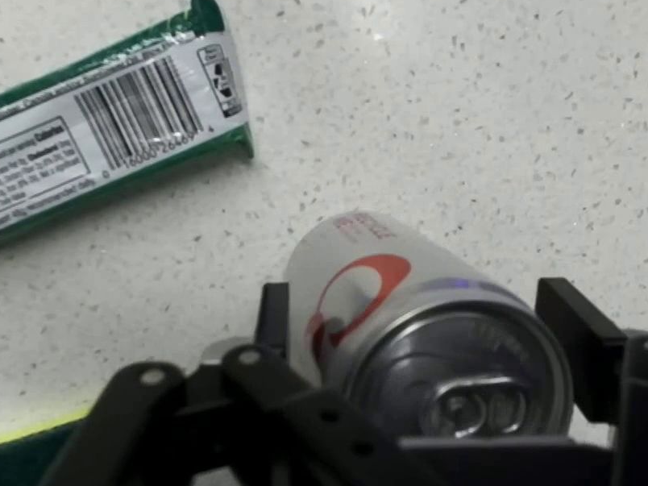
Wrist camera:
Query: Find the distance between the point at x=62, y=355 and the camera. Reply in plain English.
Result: It's 0.218 m away.
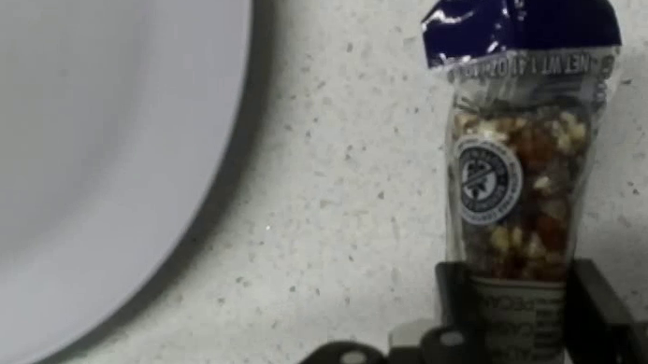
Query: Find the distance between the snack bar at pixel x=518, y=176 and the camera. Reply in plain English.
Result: It's 0.143 m away.
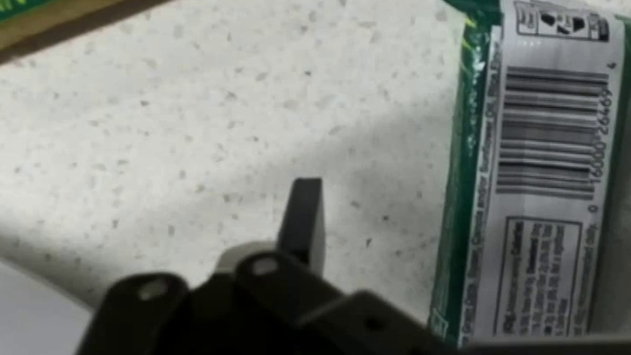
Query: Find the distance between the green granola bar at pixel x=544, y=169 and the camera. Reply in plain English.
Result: It's 0.164 m away.
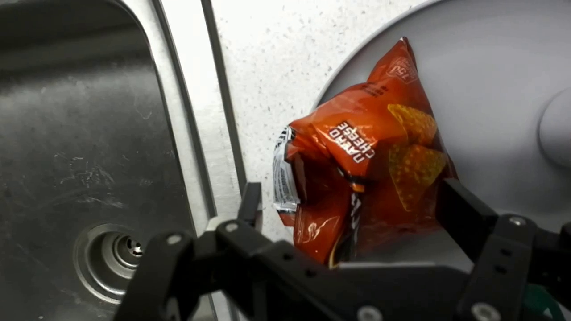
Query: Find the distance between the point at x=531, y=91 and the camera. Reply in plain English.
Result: It's 0.223 m away.
